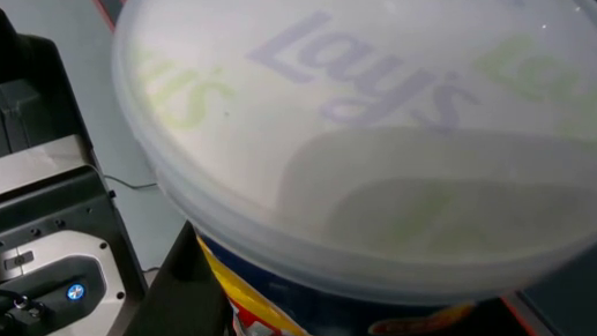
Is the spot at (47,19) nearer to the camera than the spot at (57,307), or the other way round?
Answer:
spot at (57,307)
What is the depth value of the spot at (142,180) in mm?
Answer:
1317
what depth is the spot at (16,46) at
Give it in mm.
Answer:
467
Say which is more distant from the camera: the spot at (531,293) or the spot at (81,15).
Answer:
spot at (81,15)
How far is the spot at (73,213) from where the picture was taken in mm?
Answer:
418
